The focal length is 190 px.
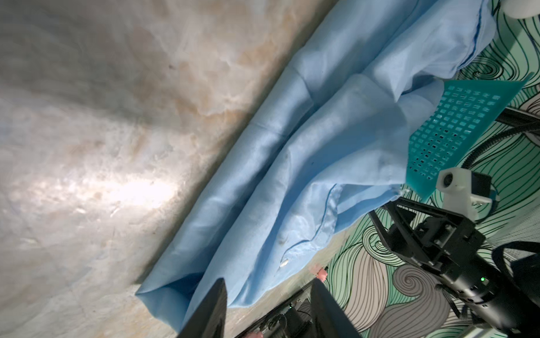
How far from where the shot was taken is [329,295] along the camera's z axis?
0.254 feet

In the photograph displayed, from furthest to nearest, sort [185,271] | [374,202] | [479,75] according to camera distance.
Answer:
[479,75]
[374,202]
[185,271]

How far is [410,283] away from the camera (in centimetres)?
66.7

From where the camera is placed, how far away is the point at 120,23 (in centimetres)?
7.0

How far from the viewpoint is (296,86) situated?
0.12 meters

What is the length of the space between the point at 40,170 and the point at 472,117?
1.766 feet

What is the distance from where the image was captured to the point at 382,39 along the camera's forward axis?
5.76 inches

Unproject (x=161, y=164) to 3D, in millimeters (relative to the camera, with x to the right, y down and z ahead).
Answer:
(-60, -2, 107)

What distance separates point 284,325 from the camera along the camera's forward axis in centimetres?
55.7

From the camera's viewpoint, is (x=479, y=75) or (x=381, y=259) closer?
(x=479, y=75)

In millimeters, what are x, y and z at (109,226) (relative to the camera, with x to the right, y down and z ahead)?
(-88, 30, 106)

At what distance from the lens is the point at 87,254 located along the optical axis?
4.17 inches

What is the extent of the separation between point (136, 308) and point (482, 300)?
372 mm

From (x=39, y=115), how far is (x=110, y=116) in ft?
0.07

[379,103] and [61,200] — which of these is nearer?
[61,200]

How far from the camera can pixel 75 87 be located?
0.232 ft

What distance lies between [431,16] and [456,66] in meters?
0.14

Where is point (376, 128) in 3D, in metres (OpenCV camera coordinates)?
(0.068, -0.024, 0.126)

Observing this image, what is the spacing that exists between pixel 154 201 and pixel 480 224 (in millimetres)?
839

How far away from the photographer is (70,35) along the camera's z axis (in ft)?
0.21

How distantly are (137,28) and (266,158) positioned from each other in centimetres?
8.7

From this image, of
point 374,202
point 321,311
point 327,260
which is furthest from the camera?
point 327,260

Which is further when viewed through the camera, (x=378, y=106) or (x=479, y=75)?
(x=479, y=75)
